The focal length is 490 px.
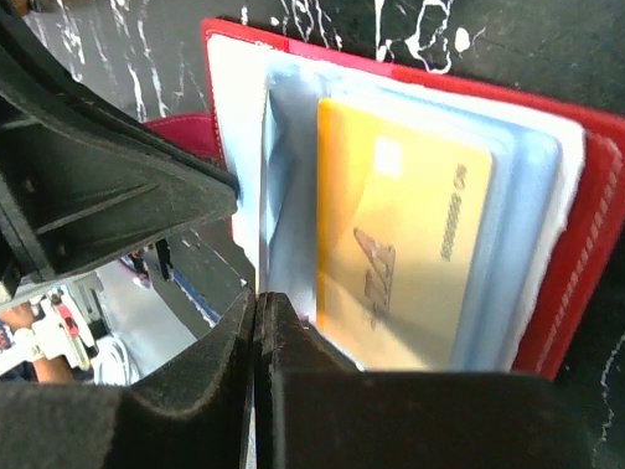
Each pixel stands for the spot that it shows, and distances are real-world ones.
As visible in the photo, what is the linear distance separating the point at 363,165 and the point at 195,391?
0.08 metres

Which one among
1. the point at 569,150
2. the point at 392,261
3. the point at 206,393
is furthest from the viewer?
the point at 392,261

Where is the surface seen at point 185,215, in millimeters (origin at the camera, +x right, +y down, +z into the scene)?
(-54, -8, 203)

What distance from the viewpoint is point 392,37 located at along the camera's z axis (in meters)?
0.12

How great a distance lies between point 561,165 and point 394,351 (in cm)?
7.9

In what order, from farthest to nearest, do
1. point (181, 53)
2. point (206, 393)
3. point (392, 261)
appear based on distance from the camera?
point (181, 53)
point (392, 261)
point (206, 393)

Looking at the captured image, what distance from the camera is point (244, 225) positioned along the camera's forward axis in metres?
0.21

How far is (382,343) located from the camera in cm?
15.7

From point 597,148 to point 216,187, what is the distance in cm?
14.1

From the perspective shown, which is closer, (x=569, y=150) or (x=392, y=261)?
(x=569, y=150)

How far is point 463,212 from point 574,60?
36 mm

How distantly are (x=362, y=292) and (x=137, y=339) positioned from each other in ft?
1.94

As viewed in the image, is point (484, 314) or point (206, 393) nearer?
point (206, 393)

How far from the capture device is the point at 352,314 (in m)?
0.17

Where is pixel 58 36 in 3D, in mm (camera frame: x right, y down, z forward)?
(-203, -159, 381)

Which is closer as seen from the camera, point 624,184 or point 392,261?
point 624,184

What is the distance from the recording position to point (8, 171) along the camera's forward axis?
161mm

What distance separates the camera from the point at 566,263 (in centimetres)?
10.5

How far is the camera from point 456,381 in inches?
1.37

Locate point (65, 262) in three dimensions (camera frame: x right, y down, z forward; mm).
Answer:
(-100, 11, 190)

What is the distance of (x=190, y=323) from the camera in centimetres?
39.1

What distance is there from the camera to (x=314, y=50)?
0.15 m

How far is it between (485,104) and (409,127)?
1.7 cm
